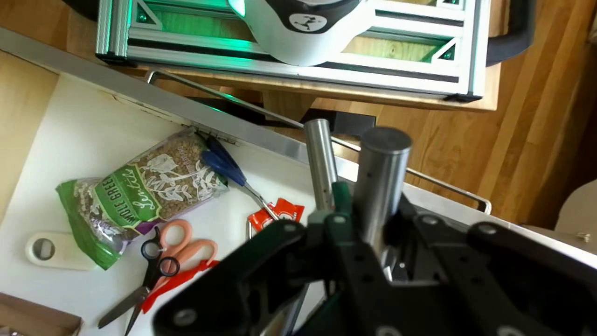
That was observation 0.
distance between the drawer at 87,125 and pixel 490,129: 1489 mm
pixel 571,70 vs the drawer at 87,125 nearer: the drawer at 87,125
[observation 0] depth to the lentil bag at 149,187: 440 mm
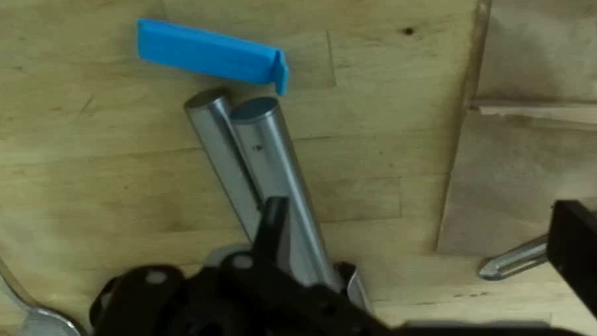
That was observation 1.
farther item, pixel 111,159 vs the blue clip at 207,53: pixel 111,159
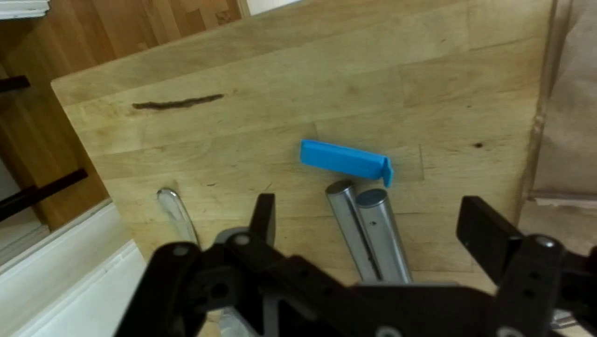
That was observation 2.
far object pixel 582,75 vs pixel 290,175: pixel 290,175
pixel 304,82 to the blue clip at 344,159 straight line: 52 mm
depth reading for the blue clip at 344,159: 211 mm
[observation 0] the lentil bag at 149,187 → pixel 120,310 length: 194 mm
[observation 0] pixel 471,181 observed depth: 1462 mm
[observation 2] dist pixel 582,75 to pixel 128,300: 1965 mm
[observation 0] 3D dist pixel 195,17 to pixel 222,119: 185 mm
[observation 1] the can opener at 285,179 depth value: 183 mm
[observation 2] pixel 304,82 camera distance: 207 mm
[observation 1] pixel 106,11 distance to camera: 193 mm
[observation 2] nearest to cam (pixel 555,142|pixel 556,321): pixel 555,142
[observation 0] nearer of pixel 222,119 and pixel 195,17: pixel 222,119
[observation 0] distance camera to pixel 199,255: 499 mm
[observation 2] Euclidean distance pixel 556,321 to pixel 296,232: 176 mm
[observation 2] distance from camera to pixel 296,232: 263 mm
